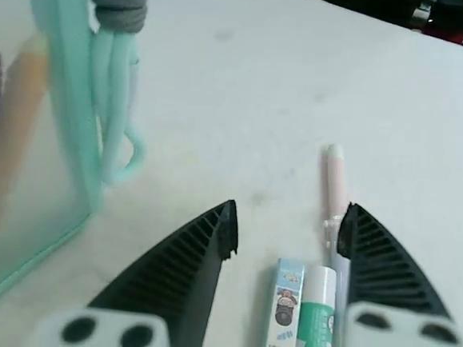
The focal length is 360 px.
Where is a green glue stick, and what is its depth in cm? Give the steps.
Position in the image: (316, 329)
Endpoints: (301, 305), (334, 308)
Span in pixels = √((334 − 301)² + (308 − 305)²) = 33 px
Real span ≈ 1.8 cm
Distance = focal length × real span ÷ span in pixels = 360 × 1.8 ÷ 33 = 19.6 cm
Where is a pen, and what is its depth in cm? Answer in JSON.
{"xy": [337, 191], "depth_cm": 24.3}
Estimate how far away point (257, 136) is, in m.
0.265
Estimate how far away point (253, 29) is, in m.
0.326
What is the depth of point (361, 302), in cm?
8.4
